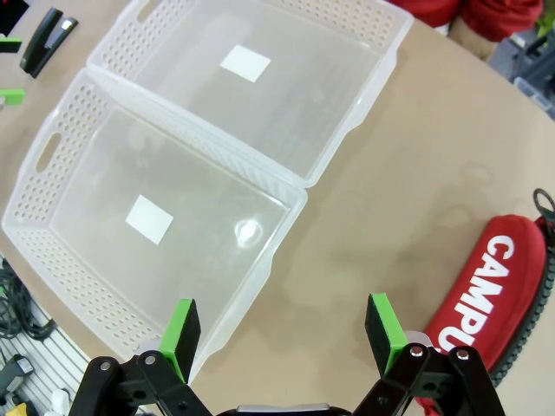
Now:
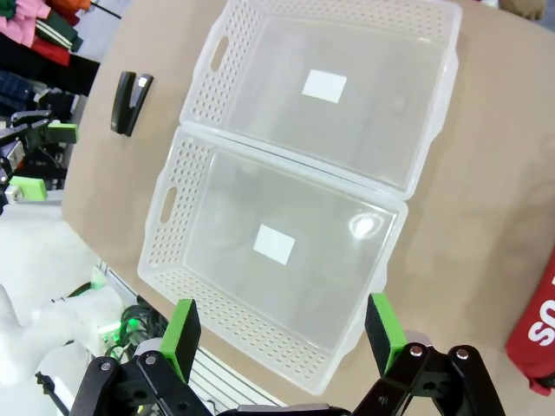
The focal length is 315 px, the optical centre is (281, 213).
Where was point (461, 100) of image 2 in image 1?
[385, 109]
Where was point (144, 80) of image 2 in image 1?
[68, 23]
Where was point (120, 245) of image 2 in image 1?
out of view
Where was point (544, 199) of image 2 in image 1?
[454, 224]
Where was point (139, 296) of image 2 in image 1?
[4, 259]
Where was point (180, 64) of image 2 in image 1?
[109, 14]
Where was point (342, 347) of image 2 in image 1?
[208, 346]
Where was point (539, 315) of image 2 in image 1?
[437, 342]
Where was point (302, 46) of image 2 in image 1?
[235, 21]
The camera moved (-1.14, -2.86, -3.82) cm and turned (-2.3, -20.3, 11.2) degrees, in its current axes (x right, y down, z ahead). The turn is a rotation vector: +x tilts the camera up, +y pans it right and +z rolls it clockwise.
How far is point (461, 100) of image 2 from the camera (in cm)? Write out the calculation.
In image 1: (385, 109)
Lens distortion: too large to triangulate
Estimated depth ≈ 29.5 cm
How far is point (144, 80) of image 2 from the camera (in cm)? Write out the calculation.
In image 1: (68, 23)
Lens distortion: too large to triangulate
Estimated depth ≈ 48.7 cm
